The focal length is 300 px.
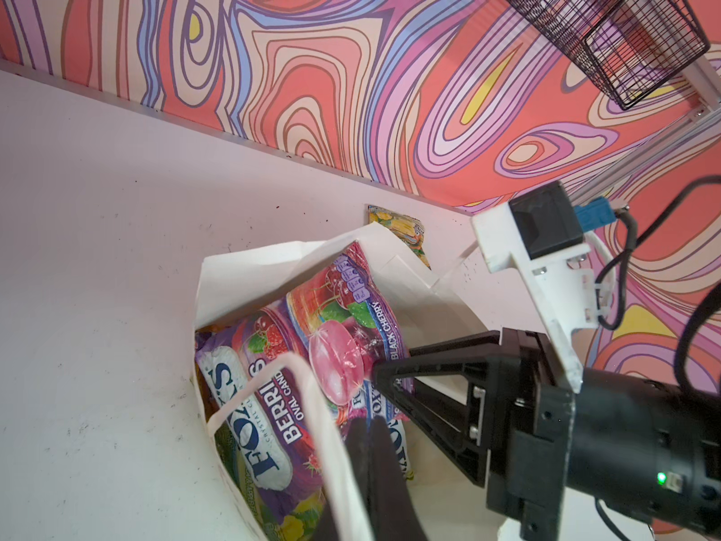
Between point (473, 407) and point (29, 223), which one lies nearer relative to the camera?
point (473, 407)

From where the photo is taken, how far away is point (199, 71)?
46.9cm

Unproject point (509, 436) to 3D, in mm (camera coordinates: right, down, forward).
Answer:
(72, 74, 145)

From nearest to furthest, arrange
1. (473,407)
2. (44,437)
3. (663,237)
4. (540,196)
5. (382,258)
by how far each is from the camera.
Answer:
1. (540,196)
2. (473,407)
3. (382,258)
4. (44,437)
5. (663,237)

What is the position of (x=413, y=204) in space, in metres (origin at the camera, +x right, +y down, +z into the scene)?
(0.126, -0.144, 0.706)

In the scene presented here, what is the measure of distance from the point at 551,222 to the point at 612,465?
106mm

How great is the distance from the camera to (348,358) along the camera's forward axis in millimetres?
201

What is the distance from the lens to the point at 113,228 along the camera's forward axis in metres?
0.378

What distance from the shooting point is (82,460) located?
281 mm

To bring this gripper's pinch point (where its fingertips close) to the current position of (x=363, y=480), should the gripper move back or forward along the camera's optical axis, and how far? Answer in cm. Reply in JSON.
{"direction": "back", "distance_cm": 2.5}

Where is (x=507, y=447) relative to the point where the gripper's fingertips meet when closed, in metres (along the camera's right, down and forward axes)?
(0.072, 0.031, 0.054)

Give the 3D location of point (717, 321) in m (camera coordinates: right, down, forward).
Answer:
(0.699, 0.093, 0.586)

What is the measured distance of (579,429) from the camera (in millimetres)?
141

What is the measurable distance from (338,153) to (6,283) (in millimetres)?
510

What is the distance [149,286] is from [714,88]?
39.74 inches

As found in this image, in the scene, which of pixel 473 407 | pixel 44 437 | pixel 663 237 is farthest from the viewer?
pixel 663 237

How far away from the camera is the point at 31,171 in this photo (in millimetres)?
363

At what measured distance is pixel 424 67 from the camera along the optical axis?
1.687 feet

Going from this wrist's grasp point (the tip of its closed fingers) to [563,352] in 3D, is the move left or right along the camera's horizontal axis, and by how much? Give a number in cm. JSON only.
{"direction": "right", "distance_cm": 9.3}

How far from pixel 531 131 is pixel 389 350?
25.92 inches

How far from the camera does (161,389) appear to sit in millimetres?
330

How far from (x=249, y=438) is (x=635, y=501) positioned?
204 mm

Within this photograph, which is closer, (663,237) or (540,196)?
(540,196)

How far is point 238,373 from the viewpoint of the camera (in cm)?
20.3

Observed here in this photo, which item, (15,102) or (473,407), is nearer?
(473,407)

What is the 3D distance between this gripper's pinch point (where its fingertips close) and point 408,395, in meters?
0.108

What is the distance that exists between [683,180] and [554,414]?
0.854 metres
